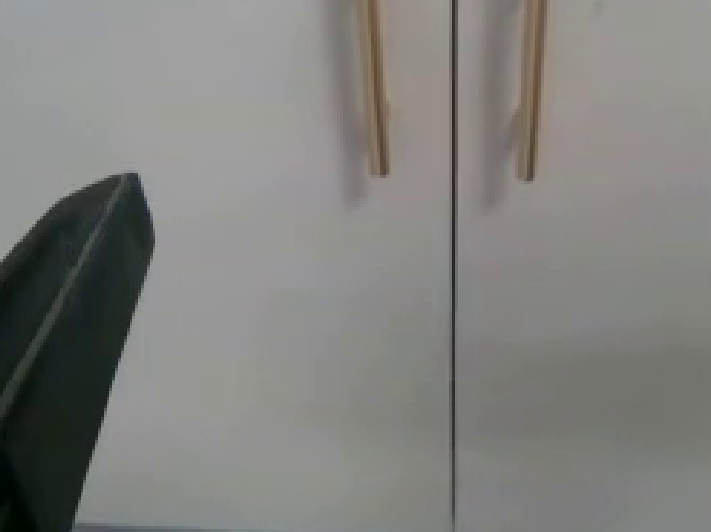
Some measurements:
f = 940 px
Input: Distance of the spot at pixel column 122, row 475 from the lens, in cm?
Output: 78.9cm.
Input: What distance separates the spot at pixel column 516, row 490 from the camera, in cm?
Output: 77.5cm.
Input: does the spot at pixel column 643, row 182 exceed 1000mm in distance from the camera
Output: Nope.
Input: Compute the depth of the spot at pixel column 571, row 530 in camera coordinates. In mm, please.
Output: 812mm.
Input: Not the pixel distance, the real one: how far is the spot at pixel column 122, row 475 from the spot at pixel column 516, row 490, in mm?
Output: 324mm.
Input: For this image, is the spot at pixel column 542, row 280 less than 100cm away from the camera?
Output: Yep.
